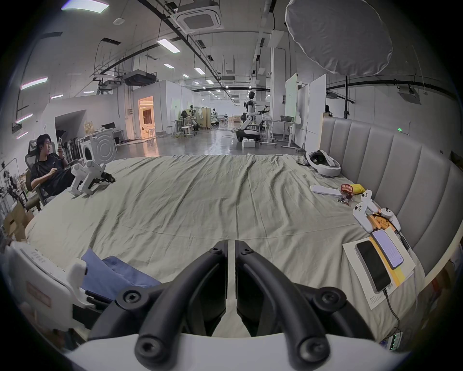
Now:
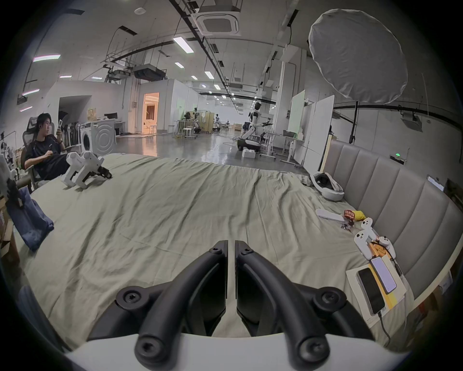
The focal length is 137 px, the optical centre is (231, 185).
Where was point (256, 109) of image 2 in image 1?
[251, 98]
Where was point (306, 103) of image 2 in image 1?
[300, 86]
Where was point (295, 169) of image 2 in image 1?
[296, 153]
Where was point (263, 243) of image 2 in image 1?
[252, 220]
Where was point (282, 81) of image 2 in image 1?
[274, 67]
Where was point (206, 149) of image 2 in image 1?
[207, 144]
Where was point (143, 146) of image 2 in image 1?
[145, 150]
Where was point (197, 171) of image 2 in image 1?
[193, 164]
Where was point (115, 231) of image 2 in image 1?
[119, 223]
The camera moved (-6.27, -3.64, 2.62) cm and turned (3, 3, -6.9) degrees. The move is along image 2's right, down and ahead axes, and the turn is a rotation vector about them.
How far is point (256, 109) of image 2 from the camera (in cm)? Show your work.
Same point in image 1: (251, 98)
Lens distortion: too large to triangulate
Estimated depth ~ 360.9 cm
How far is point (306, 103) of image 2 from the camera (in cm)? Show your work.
Same point in image 1: (300, 86)
Lens distortion: too large to triangulate
Estimated depth ~ 318.2 cm
